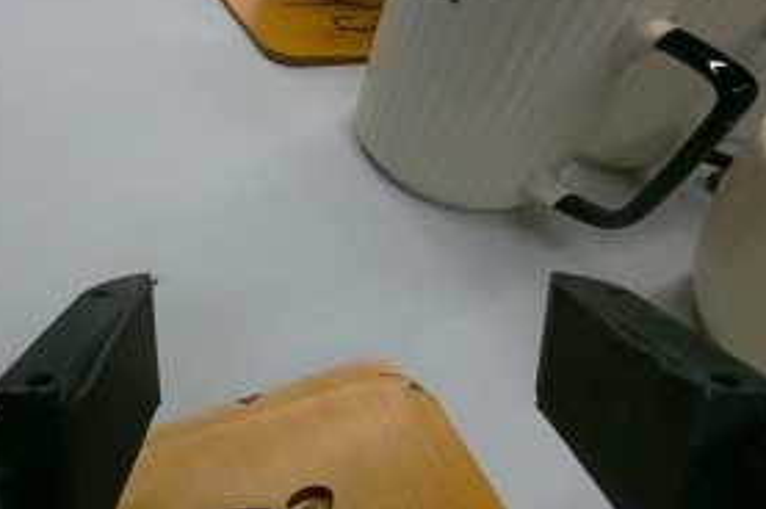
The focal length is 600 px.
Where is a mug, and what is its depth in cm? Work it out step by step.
Position in the image: (518, 17)
Endpoints: (366, 81), (753, 81)
Span in the image = 753 − 366 = 387 px
Real span ≈ 11.7 cm
Distance from the camera = focal length × real span / span in the image = 600 × 11.7 / 387 = 18.1 cm
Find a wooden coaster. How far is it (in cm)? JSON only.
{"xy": [308, 29], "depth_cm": 29.6}
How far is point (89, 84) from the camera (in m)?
0.235
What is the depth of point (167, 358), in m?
0.158
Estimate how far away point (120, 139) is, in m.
0.215
